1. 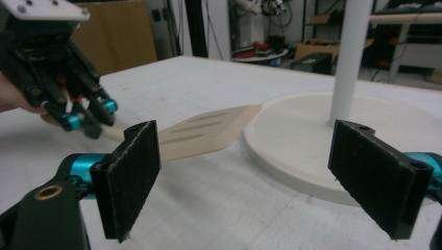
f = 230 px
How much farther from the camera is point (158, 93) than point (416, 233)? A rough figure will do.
29 cm

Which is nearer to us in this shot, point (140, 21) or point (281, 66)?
point (140, 21)

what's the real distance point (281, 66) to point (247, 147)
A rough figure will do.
290 cm

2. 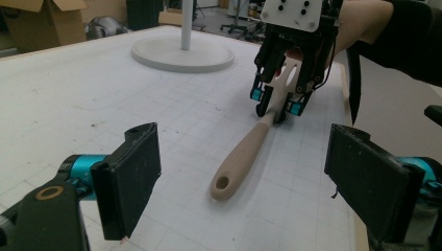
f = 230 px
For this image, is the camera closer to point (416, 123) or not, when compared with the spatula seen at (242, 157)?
no

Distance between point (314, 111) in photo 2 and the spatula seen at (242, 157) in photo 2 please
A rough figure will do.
18 cm

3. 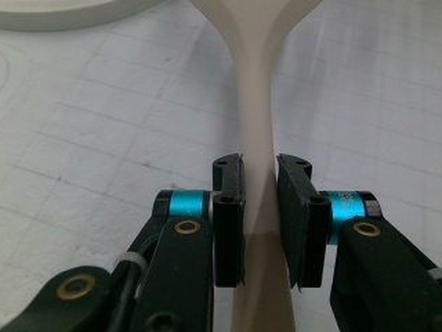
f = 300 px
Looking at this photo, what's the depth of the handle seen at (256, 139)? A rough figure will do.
11 cm

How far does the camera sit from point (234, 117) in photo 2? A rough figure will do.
29 cm

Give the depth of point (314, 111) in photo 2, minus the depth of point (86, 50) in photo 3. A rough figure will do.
15 cm

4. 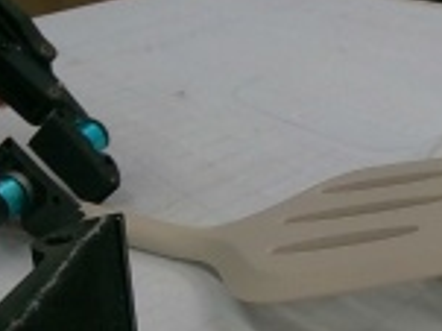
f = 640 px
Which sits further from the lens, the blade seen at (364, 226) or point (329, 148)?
point (329, 148)

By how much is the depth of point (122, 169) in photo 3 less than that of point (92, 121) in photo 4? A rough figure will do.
14 cm

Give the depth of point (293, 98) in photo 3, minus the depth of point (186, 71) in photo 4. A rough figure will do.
-28 cm

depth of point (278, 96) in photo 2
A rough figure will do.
31 cm

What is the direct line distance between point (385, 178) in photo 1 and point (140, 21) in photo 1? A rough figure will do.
213 cm

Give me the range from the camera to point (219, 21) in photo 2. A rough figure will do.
403 cm

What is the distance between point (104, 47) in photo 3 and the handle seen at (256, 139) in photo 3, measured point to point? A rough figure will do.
12 cm

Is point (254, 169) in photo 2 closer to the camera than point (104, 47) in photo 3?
no

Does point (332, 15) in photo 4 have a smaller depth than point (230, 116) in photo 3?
no

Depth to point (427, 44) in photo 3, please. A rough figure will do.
19 cm

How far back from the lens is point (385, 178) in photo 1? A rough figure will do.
7 cm

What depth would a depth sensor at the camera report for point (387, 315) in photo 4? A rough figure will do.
19 cm

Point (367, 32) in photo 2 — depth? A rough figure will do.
30 cm

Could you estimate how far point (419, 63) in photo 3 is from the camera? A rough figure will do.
18 cm

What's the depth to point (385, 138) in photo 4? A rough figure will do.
31 cm

